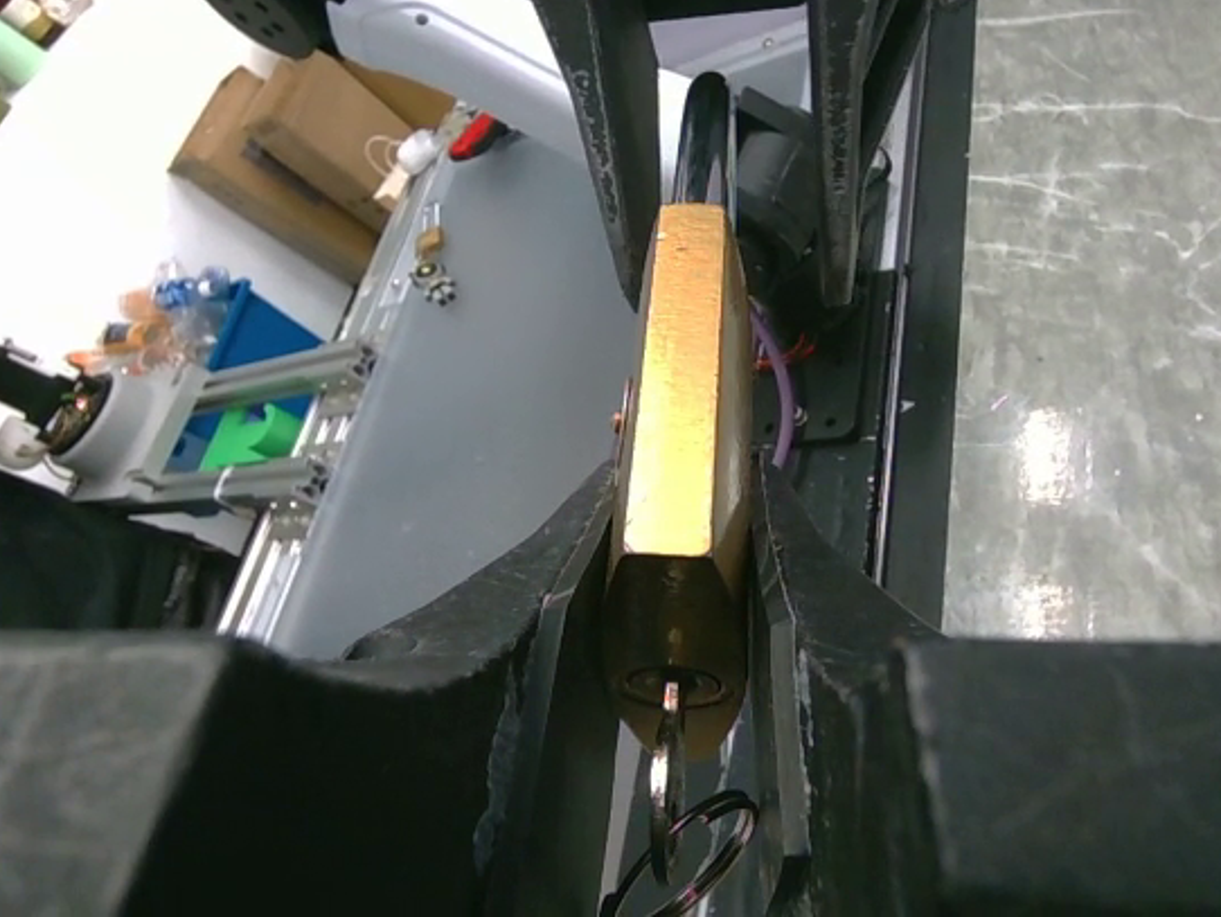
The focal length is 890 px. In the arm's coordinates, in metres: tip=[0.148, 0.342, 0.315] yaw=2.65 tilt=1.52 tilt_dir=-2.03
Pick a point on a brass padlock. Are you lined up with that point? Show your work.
Brass padlock: at (679, 377)
Where the gripper would land, going straight down: (1082, 800)
Error right in the picture ≈ 0.026 m (measured in the arm's xy plane; from this camera angle, the point appears left of the landing spot)
Error up in the picture ≈ -0.015 m (measured in the arm's xy plane; from this camera angle, the point appears above the landing spot)
Picture right, in the arm's axes = (cos(yaw), sin(yaw)) = (cos(2.65), sin(2.65)) = (-0.882, 0.472)
Picture up, in the arm's axes = (-sin(yaw), cos(yaw)) = (-0.472, -0.882)
Move = error right · picture right + error up · picture up = 0.026 · (-0.882, 0.472) + (-0.015) · (-0.472, -0.882) = (-0.016, 0.026) m
New position = tip + move = (0.148, 0.342) + (-0.016, 0.026) = (0.132, 0.368) m
Distance to move = √((-0.016)² + 0.026²) = 0.031 m
Lined up (within 0.02 m)? 0.031 ≥ 0.02, so no
